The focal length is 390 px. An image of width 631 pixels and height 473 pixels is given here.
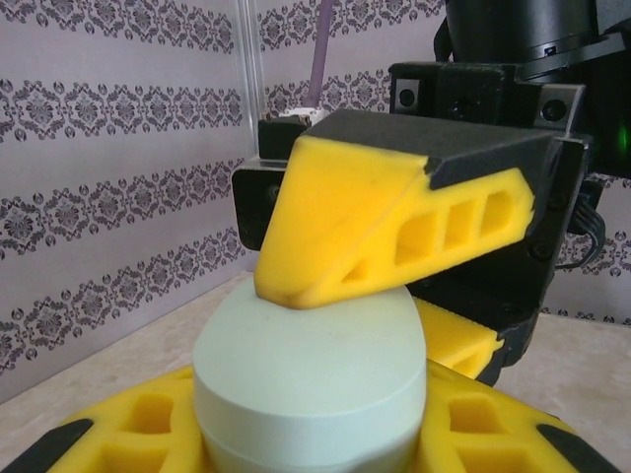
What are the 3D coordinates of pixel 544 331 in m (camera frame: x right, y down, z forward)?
(0.315, 0.123, 0.513)

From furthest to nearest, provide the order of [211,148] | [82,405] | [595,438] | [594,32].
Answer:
[211,148], [82,405], [595,438], [594,32]

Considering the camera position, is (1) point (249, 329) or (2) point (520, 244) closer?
(1) point (249, 329)

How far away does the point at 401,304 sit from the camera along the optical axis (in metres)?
0.075

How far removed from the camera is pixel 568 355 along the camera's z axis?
0.459 meters

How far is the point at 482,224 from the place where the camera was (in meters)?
0.087

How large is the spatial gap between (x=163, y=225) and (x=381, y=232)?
63.8 cm

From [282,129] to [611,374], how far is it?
0.467 metres

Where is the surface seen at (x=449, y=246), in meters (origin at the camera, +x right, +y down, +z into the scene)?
(0.029, 0.001, 0.081)

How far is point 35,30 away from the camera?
1.553 feet

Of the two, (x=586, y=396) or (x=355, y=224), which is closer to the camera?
(x=355, y=224)

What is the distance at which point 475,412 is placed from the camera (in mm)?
70

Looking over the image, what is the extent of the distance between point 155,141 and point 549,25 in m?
0.593

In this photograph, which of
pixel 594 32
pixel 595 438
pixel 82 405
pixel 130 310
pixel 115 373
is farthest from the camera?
pixel 130 310

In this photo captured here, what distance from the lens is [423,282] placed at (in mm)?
142

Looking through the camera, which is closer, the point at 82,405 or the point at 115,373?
the point at 82,405

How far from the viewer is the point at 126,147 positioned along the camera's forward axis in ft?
1.923

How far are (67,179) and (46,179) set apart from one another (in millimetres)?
26

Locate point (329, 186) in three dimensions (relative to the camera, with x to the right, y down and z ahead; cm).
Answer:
(0.4, -1.0, 7.5)

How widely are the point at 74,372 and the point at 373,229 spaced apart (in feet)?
1.906

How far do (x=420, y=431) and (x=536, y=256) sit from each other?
79 mm

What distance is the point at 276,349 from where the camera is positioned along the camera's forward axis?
0.202 feet

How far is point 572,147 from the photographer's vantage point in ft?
0.329
